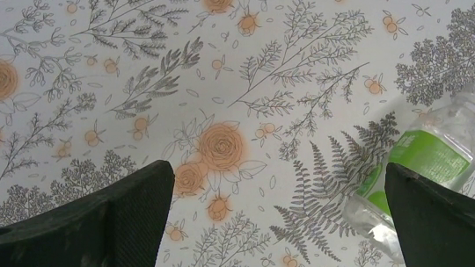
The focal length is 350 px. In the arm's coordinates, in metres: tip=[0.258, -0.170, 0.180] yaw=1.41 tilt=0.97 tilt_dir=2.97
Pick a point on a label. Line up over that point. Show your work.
Label: pixel (420, 151)
Spot straight below the gripper: (276, 164)
Error right in the image ~ 0.112 m
Error up in the image ~ 0.010 m
Image right, in the arm's axes = (cos(yaw), sin(yaw)) = (cos(1.41), sin(1.41)) = (0.160, 0.987)
Image up, in the arm's axes = (-sin(yaw), cos(yaw)) = (-0.987, 0.160)
Move = error right * image right + error up * image up = 0.112 * (0.160, 0.987) + 0.010 * (-0.987, 0.160) = (0.008, 0.112) m
New position = tip + move = (0.258, -0.170) + (0.008, 0.112) = (0.266, -0.058) m
Distance to move = sqrt(0.008**2 + 0.112**2) = 0.112 m
Lined up already (within 0.02 m)? 0.112 >= 0.02, so no
